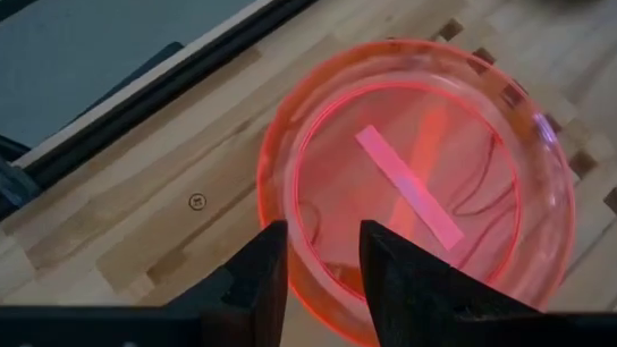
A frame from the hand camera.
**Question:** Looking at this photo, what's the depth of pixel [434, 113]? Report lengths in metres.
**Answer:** 0.196 metres

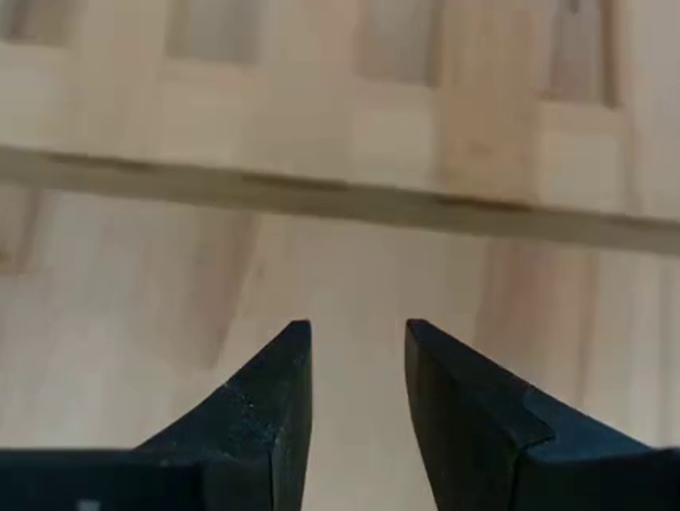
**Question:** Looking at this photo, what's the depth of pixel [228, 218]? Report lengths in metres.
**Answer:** 0.240 metres

